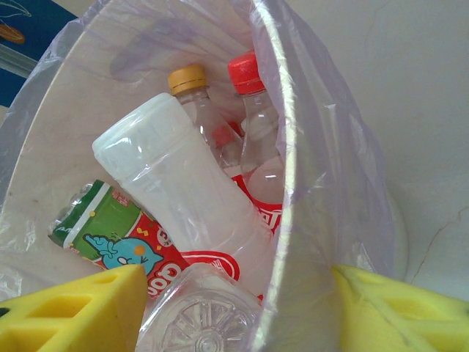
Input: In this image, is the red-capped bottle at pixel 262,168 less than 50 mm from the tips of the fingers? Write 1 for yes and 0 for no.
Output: 0
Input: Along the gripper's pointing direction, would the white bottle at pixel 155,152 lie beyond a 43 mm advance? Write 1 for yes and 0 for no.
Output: 1
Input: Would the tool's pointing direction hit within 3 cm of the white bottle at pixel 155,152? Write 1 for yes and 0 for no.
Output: 0
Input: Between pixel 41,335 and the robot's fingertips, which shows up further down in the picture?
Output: pixel 41,335
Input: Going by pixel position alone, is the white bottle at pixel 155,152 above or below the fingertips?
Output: above
